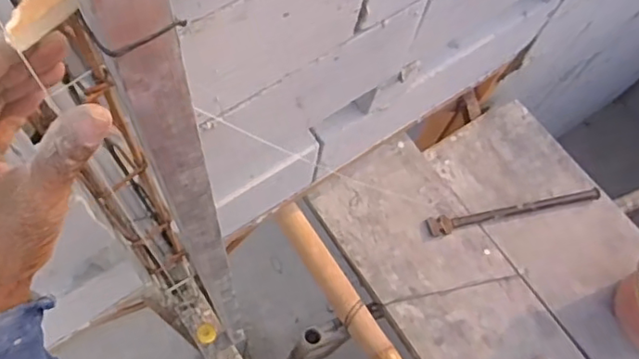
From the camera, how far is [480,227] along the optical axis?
153.6 cm

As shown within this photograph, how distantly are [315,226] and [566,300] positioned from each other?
23.91 inches

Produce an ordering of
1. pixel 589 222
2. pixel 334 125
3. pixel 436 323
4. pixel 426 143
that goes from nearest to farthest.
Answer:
pixel 334 125 → pixel 436 323 → pixel 589 222 → pixel 426 143

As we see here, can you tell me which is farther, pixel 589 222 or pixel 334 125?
pixel 589 222

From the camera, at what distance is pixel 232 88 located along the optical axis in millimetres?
726

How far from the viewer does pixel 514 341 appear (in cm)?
143.1

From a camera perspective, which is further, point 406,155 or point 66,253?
point 406,155

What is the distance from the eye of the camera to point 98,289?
3.779 ft

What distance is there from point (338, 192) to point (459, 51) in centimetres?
47.3

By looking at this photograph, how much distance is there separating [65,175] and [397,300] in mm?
1245

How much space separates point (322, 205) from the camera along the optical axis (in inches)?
59.50

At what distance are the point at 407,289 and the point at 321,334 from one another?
0.764 feet

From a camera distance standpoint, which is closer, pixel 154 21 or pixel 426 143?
pixel 154 21

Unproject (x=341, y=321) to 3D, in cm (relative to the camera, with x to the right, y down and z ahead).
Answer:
(4.6, 33.7, 145.0)

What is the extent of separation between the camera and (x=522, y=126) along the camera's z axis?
1.663 m

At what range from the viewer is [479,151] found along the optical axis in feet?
5.350

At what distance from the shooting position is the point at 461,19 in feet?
3.599

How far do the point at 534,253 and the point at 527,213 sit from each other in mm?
99

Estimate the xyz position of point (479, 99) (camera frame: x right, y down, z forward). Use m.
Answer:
(0.420, -0.217, 1.686)

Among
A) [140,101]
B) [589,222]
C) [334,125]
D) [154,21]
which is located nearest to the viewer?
[154,21]

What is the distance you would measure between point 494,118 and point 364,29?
0.935 metres

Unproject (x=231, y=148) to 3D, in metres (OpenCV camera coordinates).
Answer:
(-0.160, -0.055, 1.051)

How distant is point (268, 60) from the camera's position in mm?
730
